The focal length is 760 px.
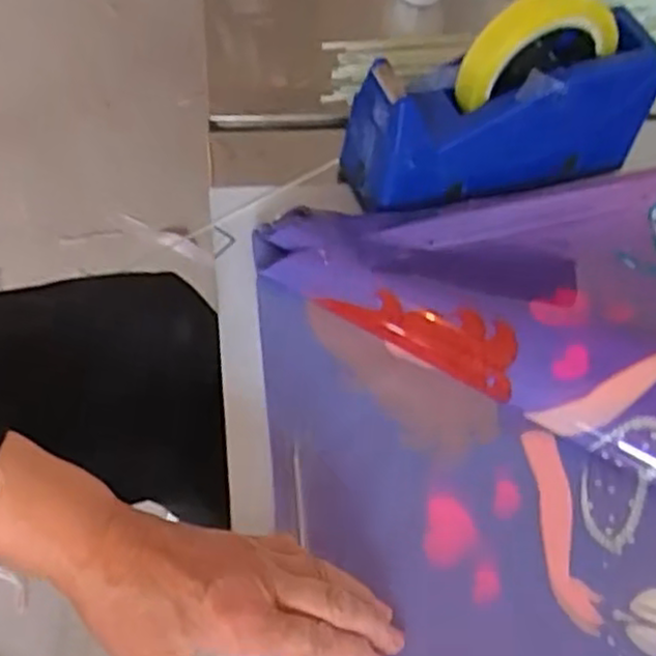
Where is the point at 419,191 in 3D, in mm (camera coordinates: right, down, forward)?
(60, -91, 519)

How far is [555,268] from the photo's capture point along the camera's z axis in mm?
492

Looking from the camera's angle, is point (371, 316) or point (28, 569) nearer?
point (28, 569)

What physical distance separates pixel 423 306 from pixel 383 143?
11.2cm

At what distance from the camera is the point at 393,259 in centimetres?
48.0

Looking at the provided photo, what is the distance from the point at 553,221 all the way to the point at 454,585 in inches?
10.07

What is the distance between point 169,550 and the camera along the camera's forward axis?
338mm

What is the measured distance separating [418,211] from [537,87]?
103 mm

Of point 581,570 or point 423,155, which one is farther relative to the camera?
point 423,155

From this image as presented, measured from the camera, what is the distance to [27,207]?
1187mm

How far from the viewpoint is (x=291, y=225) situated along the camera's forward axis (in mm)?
502

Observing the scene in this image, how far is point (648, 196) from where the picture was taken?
0.55 metres

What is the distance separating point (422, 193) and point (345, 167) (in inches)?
2.32

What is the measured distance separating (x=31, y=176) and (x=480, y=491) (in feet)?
3.24

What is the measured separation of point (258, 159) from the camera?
0.57 m

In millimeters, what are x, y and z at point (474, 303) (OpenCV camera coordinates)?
(87, -14, 461)

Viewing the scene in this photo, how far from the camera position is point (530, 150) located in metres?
0.52

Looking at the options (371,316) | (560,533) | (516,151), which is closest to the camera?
(560,533)

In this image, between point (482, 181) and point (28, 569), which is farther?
point (482, 181)

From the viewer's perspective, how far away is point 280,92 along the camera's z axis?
1.970 feet

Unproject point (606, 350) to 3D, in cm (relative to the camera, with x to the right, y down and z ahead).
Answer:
(16.1, 1.4, 44.6)

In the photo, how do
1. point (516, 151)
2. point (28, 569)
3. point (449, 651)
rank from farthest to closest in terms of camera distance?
point (516, 151) → point (449, 651) → point (28, 569)
